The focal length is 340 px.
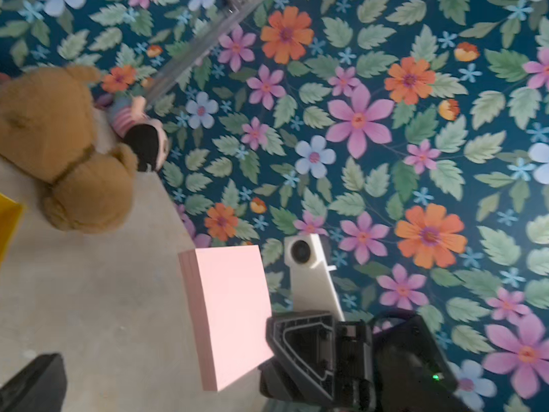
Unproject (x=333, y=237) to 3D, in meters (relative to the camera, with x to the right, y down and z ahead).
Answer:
(0.126, 0.064, 0.796)

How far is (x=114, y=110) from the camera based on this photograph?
2.312 ft

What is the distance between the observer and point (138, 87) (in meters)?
0.814

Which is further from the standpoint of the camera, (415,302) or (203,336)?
(415,302)

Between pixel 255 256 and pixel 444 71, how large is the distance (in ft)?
2.065

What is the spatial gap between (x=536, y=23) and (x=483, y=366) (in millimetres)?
614

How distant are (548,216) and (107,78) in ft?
3.037

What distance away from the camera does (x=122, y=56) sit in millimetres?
694

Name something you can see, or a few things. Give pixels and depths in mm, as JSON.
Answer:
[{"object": "pink note", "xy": [226, 314], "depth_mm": 218}]

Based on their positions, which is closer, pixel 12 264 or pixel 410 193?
pixel 12 264

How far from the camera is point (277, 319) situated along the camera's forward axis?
0.254 m

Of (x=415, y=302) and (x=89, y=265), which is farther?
(x=415, y=302)

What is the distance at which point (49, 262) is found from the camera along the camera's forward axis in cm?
43.7

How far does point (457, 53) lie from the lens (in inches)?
27.34

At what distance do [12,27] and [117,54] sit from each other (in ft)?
0.708

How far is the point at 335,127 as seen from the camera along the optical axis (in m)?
0.764

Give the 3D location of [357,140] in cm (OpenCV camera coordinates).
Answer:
(17.3, -13.5, 75.7)

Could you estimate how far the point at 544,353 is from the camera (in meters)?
0.726
